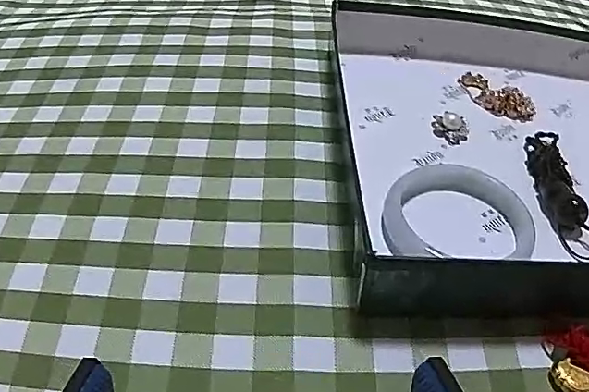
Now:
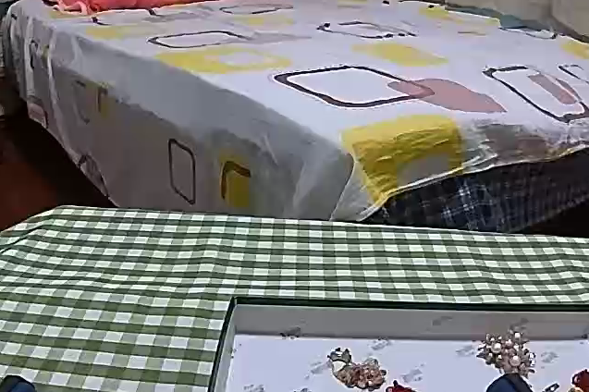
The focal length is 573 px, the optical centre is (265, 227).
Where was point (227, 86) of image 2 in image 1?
out of view
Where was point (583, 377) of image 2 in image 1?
out of view
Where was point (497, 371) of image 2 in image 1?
out of view
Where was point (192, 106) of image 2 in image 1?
out of view
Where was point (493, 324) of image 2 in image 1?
out of view
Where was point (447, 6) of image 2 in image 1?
out of view
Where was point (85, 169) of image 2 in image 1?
out of view
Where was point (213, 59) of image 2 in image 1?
out of view
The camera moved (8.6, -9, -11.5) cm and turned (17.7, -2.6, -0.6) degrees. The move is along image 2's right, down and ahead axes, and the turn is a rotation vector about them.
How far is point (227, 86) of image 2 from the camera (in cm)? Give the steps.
Match in image 1: out of view, so can't triangulate
Estimated depth ≈ 91.1 cm
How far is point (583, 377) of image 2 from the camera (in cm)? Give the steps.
Match in image 1: out of view, so can't triangulate
Estimated depth ≈ 40.8 cm
